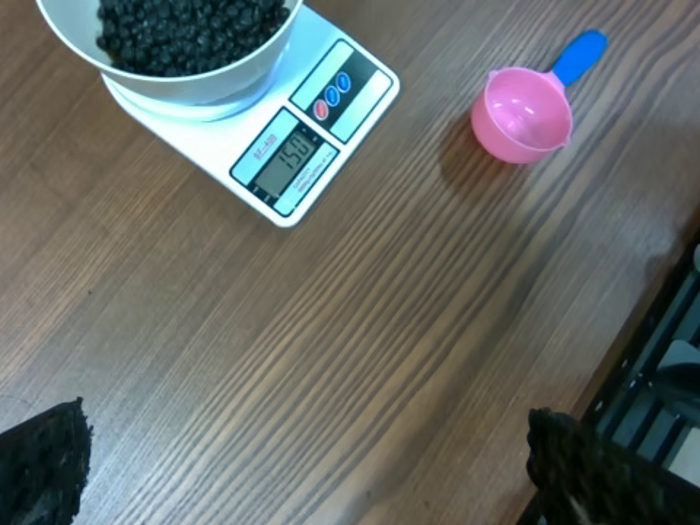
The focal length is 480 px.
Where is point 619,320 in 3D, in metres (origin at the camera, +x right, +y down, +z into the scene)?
(0.209, 0.045, 0.381)

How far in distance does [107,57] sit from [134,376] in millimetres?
224

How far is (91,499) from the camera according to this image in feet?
1.035

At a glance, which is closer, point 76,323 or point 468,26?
point 76,323

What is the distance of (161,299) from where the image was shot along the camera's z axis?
0.341m

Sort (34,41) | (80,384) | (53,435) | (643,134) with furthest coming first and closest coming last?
(643,134) > (34,41) > (80,384) > (53,435)

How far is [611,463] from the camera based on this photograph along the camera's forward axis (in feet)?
0.250

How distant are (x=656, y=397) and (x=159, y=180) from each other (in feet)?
1.319

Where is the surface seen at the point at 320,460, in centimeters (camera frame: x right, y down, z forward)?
(-2.2, 14.2, 33.8)

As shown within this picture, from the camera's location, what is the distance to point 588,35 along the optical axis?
385 millimetres

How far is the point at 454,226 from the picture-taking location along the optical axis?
0.376 metres

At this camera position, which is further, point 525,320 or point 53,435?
point 525,320

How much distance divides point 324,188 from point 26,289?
0.234 meters

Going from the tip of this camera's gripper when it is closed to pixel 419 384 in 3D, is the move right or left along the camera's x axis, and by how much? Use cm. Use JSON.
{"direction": "right", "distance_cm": 5.8}

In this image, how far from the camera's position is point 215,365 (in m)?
0.339

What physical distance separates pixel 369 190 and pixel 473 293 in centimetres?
11.3

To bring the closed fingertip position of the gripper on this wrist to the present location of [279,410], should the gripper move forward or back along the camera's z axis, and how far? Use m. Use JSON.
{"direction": "forward", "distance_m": 0.245}

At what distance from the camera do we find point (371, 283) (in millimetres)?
362

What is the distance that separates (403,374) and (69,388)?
242 millimetres

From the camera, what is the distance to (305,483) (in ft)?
1.098

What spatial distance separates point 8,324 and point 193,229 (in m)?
0.150

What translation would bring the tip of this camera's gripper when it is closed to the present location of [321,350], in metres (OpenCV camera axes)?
(-0.014, 0.031, 0.255)

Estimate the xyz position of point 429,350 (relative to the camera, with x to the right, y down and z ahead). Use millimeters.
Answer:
(59, 66, 359)

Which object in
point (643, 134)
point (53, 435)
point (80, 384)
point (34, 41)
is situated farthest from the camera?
point (643, 134)

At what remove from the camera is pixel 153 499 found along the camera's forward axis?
1.052 feet

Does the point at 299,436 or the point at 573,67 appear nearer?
the point at 299,436

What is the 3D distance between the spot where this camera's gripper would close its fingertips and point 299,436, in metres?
0.262
